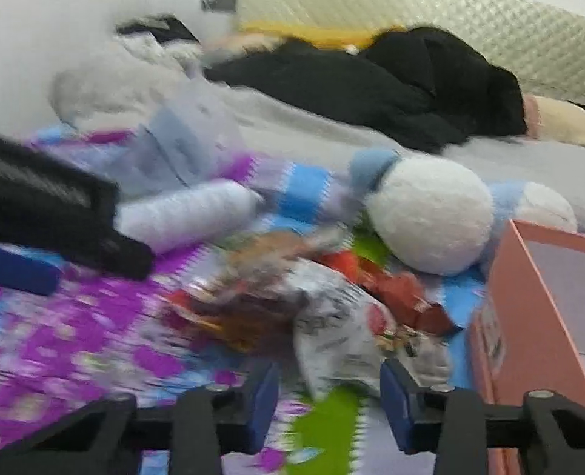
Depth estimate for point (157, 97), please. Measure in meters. 0.735 m
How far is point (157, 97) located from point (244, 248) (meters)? 0.427 m
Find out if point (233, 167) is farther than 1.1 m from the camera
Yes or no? no
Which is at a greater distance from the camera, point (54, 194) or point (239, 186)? point (239, 186)
